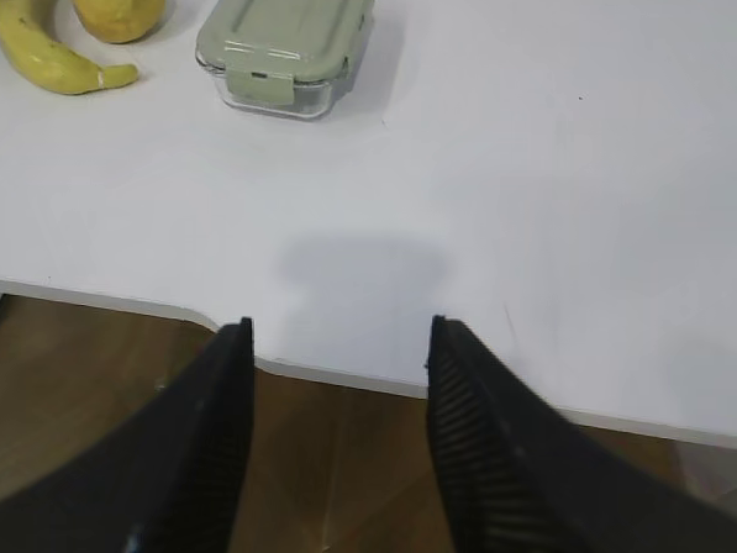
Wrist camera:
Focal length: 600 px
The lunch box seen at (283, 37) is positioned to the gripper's left.
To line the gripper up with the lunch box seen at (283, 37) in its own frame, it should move 2.9 cm to the left and 2.7 cm up.
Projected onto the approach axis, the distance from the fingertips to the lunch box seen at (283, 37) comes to 30.5 cm.
